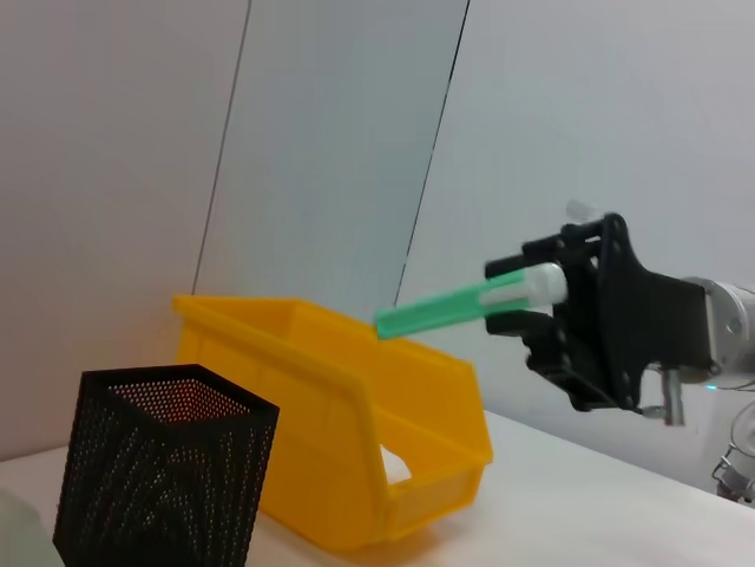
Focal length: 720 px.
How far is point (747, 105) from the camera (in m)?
0.799
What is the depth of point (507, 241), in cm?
91.0
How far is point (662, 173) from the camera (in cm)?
83.6
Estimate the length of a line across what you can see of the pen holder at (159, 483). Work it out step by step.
Physical size ~ 9.8 cm
Edge pixels: (68, 454), (262, 487)
Size in the image = sqrt((262 - 68)**2 + (487 - 454)**2) = 197 px
